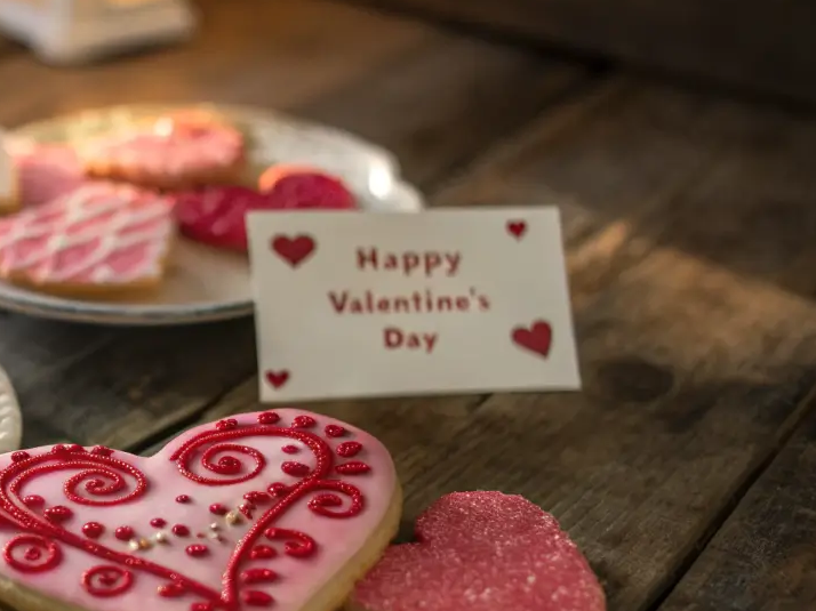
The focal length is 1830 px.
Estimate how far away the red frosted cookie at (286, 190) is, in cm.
53.4
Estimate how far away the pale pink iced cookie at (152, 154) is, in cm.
55.9
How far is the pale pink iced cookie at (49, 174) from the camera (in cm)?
55.7
